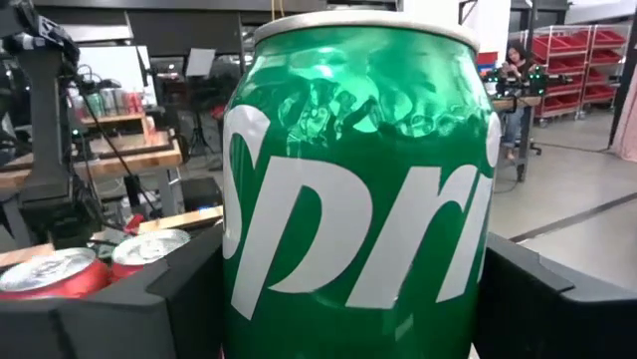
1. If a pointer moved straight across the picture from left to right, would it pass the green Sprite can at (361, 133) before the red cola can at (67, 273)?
No.
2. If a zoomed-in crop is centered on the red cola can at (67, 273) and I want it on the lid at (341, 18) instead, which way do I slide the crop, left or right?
Right.
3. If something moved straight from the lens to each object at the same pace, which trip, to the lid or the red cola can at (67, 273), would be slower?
The red cola can.
